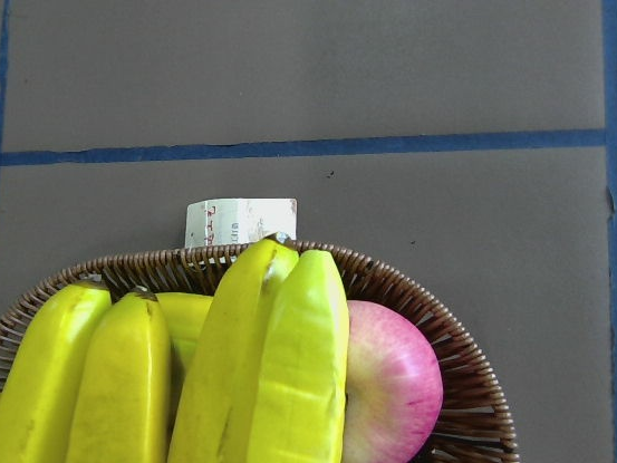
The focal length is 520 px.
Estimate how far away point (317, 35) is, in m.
0.331
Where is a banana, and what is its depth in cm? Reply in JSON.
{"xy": [212, 426], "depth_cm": 21.4}
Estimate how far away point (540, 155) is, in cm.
29.7
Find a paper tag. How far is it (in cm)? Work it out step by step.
Location: (217, 222)
Endpoints: (186, 224), (296, 216)
Apparent size = sqrt((296 - 186)^2 + (224 - 216)^2) = 110 px
Physical size: about 7.2 cm
Depth = focal length * physical size / apparent size = 520 * 7.2 / 110 = 34.0 cm
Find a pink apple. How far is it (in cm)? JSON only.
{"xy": [393, 387], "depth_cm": 21.9}
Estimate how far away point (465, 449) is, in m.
0.266
